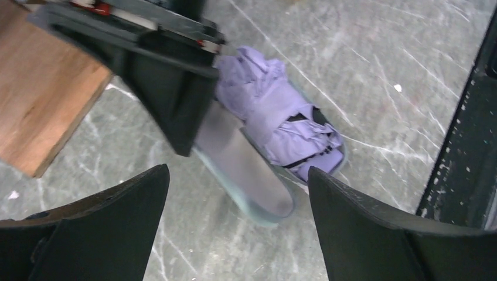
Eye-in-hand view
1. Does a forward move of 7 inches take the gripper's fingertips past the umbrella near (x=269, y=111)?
Yes
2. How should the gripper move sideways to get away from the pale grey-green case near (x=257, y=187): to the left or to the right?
left
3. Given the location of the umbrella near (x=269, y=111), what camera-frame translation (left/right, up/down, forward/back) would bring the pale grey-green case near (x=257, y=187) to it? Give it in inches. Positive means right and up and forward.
0.5, 3.4, -1.4
